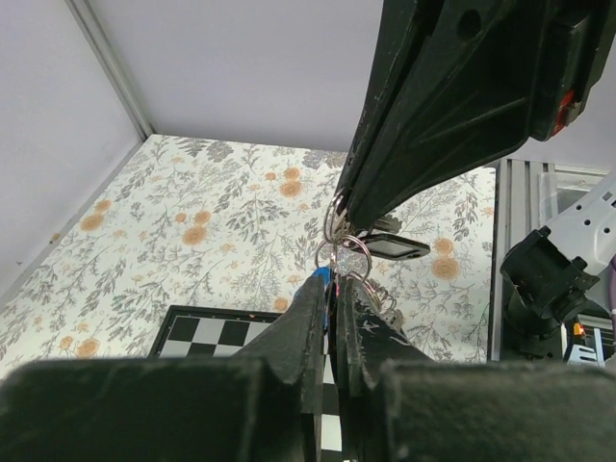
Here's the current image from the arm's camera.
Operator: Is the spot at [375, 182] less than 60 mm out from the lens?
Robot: no
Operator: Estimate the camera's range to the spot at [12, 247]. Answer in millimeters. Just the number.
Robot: 703
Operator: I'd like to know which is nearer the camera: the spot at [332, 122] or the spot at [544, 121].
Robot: spot at [544, 121]
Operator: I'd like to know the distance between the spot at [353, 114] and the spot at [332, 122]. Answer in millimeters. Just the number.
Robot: 47
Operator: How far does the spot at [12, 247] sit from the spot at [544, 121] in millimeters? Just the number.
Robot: 794
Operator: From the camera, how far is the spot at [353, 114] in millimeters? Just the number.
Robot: 742
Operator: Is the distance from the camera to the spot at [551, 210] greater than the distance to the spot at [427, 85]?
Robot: yes
